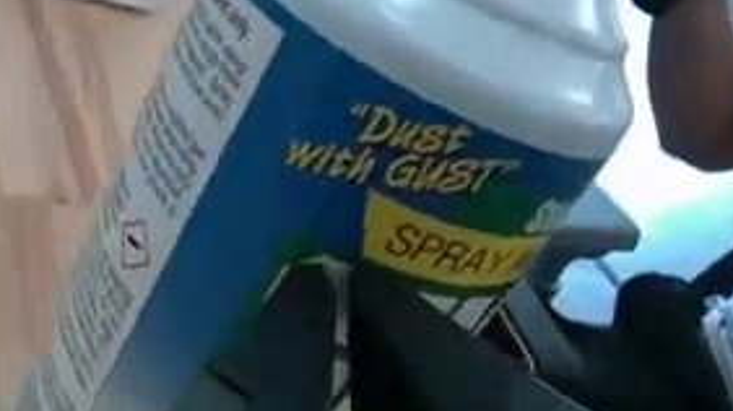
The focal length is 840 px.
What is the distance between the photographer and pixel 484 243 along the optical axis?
0.415ft

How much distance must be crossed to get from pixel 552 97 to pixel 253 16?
0.042 metres

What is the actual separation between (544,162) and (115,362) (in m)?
0.078

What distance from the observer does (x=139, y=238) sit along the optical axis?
5.31 inches

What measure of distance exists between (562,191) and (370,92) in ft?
0.110

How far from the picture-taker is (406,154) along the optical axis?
0.382ft

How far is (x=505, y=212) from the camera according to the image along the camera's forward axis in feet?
0.407

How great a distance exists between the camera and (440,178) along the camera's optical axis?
0.119 metres

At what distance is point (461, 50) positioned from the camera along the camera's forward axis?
0.113m

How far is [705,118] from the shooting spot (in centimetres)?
71.0

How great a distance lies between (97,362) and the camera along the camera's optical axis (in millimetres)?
145

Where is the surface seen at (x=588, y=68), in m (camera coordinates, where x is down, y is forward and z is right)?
(-0.020, 0.124, 0.031)

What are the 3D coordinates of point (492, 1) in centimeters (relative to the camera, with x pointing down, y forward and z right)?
(-2.8, 11.6, 1.7)

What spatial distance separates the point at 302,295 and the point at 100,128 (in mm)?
303

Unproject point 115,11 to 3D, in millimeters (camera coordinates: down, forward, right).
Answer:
(-110, 462, -143)

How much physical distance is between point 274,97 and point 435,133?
2.3cm

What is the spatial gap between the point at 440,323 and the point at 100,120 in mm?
321

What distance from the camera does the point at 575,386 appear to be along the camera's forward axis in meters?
0.287
